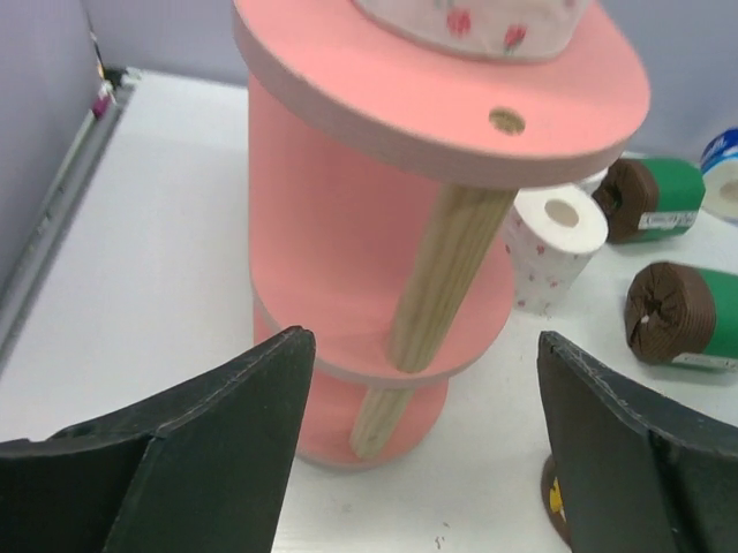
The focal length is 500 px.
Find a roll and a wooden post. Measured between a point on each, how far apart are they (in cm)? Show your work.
Roll: pixel (699, 323), depth ≈ 52.2 cm
Wooden post: pixel (472, 207), depth ≈ 18.6 cm
Gap across the image ≈ 27.0 cm
Depth gap = 52.2 - 18.6 = 33.6 cm
Distance = √(gap across the image² + depth gap²) = √(27.0² + 33.6²) = 43.1 cm
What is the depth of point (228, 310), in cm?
49.9
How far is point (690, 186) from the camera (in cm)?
66.3
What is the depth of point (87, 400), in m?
0.42
